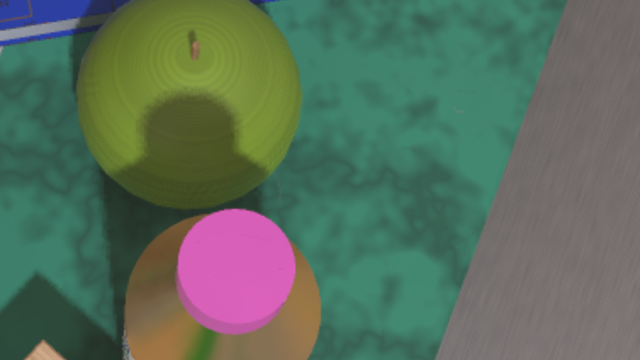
What depth would a depth sensor at the camera report for the spot at pixel (x=301, y=265), in inches? Answer in a sentence.

The depth is 16 in.

Tell me if the spot at pixel (x=190, y=111) is beyond 9 in from the camera. Yes or no?

yes

I need to know: is the spot at pixel (x=136, y=90) over 8 in from the camera? Yes or no?

yes

Camera-to-spot at pixel (x=11, y=45) range, in inches? Tell me briefly.

Depth: 22 in.

What's the camera's distance to the spot at pixel (x=488, y=124), in inches? Tell me briefly.

22 in, roughly.

